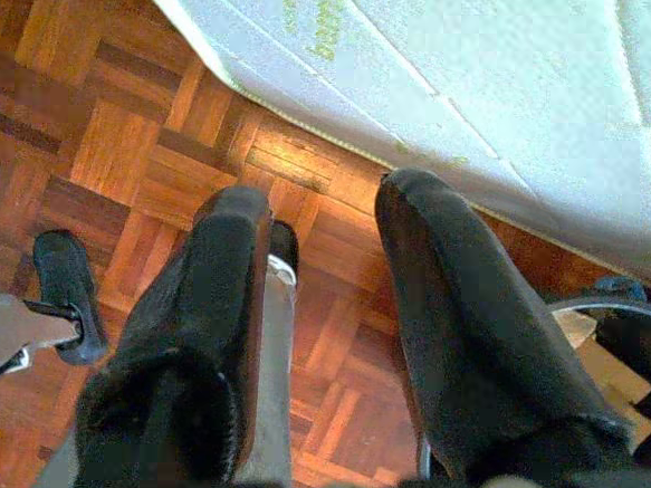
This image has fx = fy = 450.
Q1. Depth of the surface at <335, 264> from the viewer?
A1. About 69.0 centimetres from the camera.

Q2. Guess how far the surface at <599, 150> is from the lens.
A2. Depth: 24.9 centimetres.

Q3. Depth to the surface at <488, 21>, please.
A3. It's about 18.5 centimetres away.

